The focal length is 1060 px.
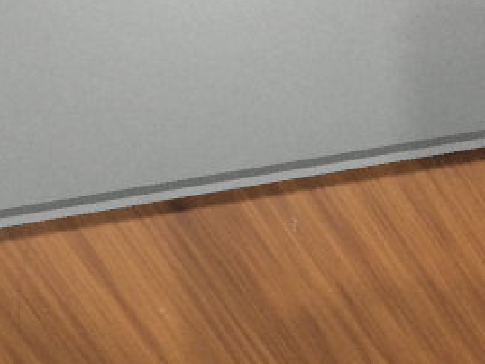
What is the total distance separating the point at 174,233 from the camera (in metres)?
0.298

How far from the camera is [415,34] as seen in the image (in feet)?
1.005

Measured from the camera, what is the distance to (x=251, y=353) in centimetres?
30.6

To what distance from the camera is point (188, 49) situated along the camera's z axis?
0.292 metres

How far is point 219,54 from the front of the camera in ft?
0.964
